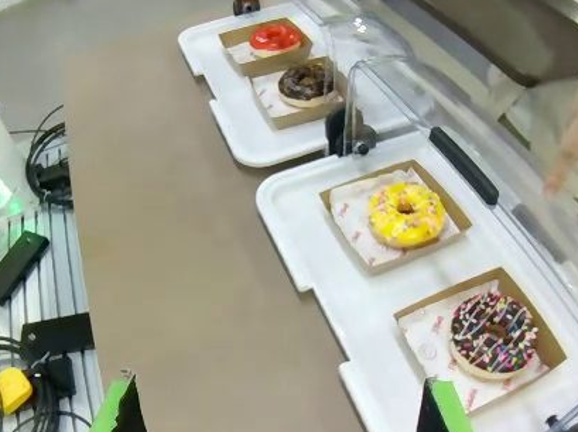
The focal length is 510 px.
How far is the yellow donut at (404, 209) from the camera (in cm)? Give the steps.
Actual size ~ 9.0 cm
Opposite edges: (369, 215), (444, 215)
Size in the image = 444 - 369 = 75 px
Distance = focal length * actual size / size in the image = 510 * 9.0 / 75 = 61.2 cm
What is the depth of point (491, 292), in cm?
49.6
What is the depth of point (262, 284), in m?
0.592
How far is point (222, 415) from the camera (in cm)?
50.0
